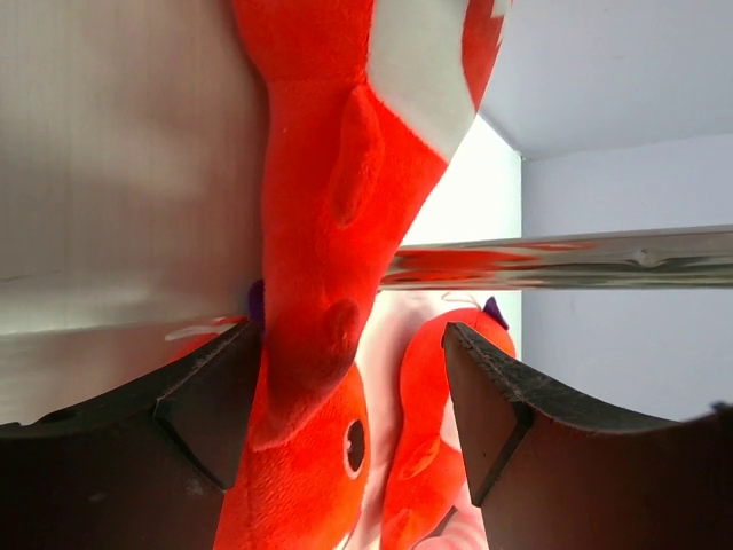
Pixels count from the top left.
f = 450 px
Give the depth of the surface at (477, 139) relative to the camera. About 0.582 meters.
Roughly how far is the surface at (29, 262) from the surface at (348, 62) in the actual scene? About 0.104 meters.
depth of the surface at (348, 62) About 0.133 meters.
I'd like the distance from the camera to the surface at (192, 146). About 0.156 meters.
how far away is the surface at (81, 77) from the camera in this shot About 0.127 meters.
Please report the distance between the lens and the surface at (574, 515). About 0.062 meters.
Please compute the straight-line distance between the surface at (260, 529) and the surface at (81, 77). About 0.150 meters.
Does the camera see the surface at (260, 529) from a shorter distance than the surface at (29, 262)? (Y/N) N.
